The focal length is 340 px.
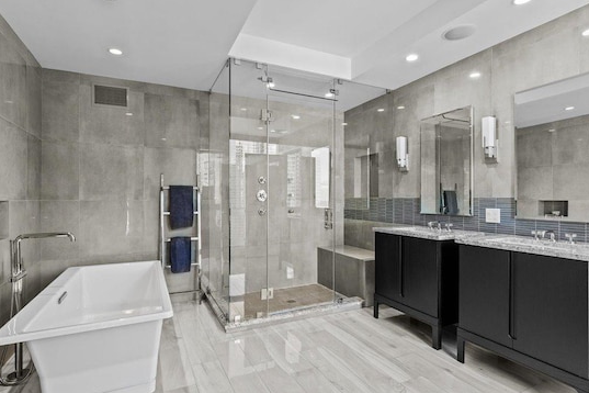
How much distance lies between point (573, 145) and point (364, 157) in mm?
2111

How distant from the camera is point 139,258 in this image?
12.7 feet

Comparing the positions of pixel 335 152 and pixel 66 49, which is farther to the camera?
pixel 335 152

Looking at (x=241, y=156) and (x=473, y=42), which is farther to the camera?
(x=241, y=156)

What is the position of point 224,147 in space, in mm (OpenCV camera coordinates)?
(-688, -479, 3406)

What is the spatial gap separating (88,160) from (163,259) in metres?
1.31

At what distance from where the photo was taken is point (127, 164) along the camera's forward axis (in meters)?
3.82

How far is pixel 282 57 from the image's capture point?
3419mm

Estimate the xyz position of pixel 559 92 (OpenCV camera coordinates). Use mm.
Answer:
(1925, -751, 2436)

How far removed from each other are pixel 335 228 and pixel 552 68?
245 cm

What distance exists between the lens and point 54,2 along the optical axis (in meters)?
2.30

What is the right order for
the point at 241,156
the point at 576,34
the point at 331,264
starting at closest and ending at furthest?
the point at 576,34
the point at 241,156
the point at 331,264

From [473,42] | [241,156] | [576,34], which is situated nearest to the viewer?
[576,34]

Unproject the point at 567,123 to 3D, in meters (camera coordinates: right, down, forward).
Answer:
(1.95, -0.52, 2.39)

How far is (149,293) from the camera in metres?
3.40

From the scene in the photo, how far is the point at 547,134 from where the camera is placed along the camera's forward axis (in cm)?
250

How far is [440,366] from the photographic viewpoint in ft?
8.13

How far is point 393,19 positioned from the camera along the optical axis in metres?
2.90

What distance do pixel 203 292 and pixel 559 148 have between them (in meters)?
3.70

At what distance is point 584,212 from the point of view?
2.28 metres

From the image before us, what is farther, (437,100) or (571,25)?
(437,100)

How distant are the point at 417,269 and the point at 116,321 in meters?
2.30

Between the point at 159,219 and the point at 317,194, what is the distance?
1.81 metres
